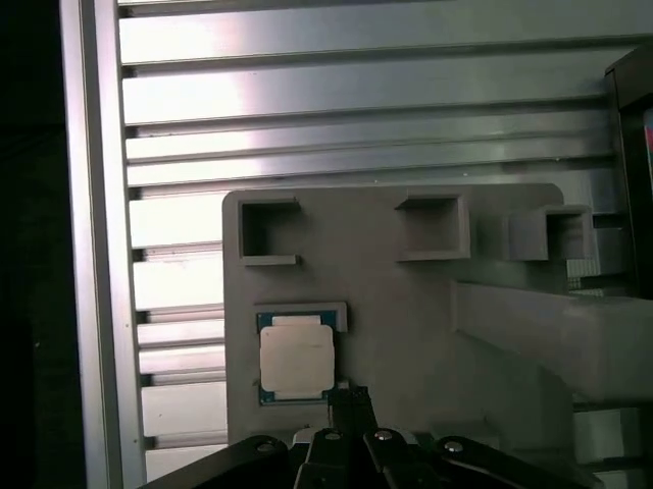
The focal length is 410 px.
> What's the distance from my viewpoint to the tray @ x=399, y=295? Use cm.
approximately 25.4 centimetres
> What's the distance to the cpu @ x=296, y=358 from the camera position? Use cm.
approximately 23.6 centimetres
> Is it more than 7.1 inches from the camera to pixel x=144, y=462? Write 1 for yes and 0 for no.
1
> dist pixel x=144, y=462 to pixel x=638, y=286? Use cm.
approximately 32.8 centimetres
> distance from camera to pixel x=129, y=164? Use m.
approximately 0.260 metres
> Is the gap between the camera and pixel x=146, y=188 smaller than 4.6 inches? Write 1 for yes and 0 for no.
0
